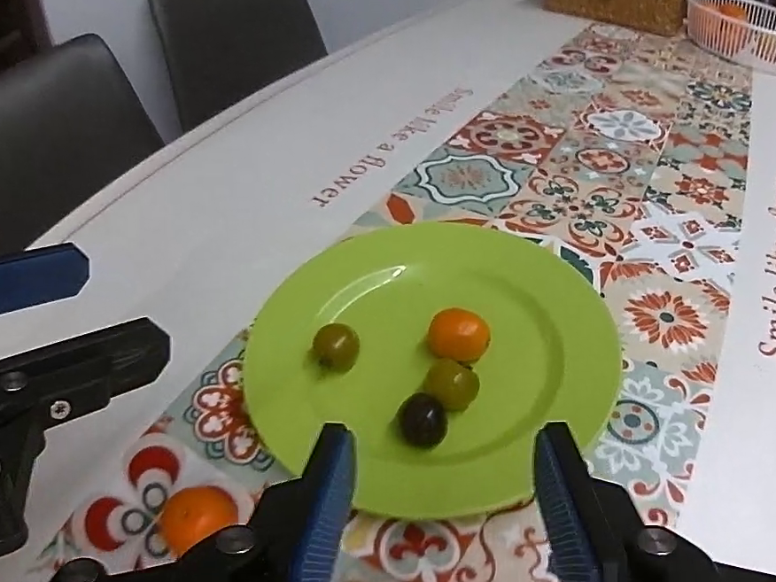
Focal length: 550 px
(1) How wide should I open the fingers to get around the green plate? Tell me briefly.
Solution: Best guess: 0.217 m.
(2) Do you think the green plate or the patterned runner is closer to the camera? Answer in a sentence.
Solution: It's the green plate.
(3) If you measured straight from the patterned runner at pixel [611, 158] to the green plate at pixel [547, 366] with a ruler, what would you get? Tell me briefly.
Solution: 0.277 m
